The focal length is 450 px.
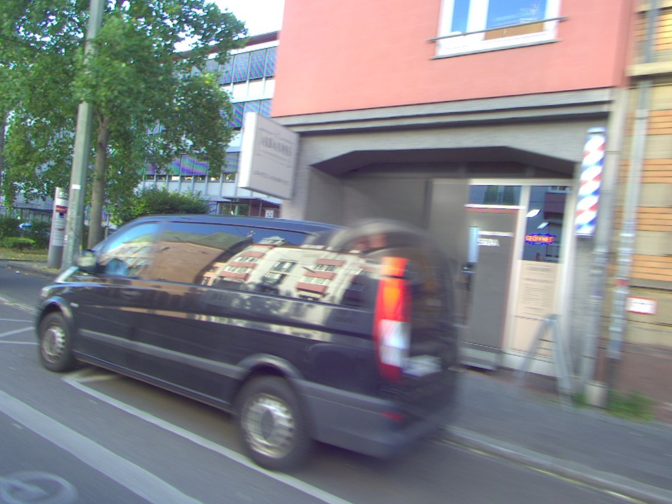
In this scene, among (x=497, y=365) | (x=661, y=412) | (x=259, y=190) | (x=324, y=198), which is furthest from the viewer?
(x=324, y=198)

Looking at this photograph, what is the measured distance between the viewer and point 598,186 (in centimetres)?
640

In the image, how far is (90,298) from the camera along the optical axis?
4.56 meters

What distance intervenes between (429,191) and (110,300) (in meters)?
6.05

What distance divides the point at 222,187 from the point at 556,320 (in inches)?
1098

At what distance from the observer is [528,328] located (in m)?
7.61

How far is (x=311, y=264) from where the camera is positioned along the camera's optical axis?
321 centimetres

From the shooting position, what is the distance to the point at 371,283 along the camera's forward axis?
10.0 ft

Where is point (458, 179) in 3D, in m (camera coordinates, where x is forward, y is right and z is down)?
(8.43, 2.24, -1.29)

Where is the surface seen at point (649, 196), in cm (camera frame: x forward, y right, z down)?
(608, 411, -70)

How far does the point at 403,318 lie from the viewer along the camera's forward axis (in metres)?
3.05

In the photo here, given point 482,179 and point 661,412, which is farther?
point 482,179

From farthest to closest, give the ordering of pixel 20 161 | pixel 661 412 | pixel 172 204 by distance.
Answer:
pixel 172 204, pixel 20 161, pixel 661 412

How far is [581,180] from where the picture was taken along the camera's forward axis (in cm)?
649

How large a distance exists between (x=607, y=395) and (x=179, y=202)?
22.5 metres

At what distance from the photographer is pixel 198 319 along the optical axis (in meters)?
3.70

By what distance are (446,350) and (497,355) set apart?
4079 millimetres

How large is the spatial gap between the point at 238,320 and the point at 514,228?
5857 mm

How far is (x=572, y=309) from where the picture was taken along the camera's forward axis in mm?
6512

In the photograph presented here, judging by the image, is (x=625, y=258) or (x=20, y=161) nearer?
(x=625, y=258)

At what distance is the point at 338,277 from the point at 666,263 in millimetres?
5001

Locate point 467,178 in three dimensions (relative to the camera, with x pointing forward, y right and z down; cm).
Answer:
(856, 244, -132)
